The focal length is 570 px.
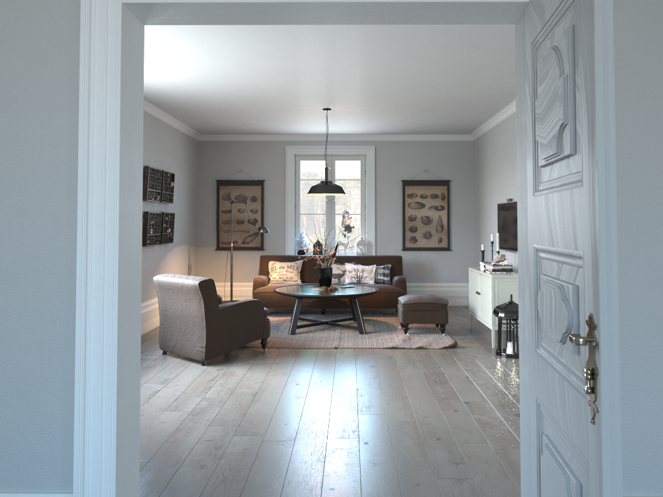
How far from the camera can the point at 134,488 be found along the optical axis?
87.0 inches

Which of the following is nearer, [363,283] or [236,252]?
[363,283]

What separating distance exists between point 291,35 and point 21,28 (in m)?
2.55

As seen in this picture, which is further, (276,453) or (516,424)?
(516,424)

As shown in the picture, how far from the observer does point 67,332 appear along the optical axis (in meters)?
2.04

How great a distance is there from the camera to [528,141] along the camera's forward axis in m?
1.99

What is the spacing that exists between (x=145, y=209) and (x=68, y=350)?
5.14 m

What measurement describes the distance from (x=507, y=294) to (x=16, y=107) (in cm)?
505

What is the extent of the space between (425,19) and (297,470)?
2.31 metres

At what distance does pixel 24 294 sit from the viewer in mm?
2038

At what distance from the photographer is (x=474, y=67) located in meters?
5.17

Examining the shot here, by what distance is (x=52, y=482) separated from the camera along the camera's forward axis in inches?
80.4

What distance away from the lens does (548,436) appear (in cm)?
183

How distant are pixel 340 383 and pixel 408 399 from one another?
26.1 inches

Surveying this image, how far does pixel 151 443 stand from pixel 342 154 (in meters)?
6.43

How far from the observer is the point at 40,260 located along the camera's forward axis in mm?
2036

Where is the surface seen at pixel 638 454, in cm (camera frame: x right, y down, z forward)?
(106, 73, 199)

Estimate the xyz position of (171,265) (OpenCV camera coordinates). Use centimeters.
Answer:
(-223, 29, 798)

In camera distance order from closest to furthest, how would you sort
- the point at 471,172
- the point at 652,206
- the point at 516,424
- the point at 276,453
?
the point at 652,206 < the point at 276,453 < the point at 516,424 < the point at 471,172

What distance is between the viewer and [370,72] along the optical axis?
5370 millimetres

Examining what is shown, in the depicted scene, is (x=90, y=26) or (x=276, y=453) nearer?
(x=90, y=26)

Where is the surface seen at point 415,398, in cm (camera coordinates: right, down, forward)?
(63, 115, 431)

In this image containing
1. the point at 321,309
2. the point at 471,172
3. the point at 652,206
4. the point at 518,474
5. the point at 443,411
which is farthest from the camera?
the point at 471,172
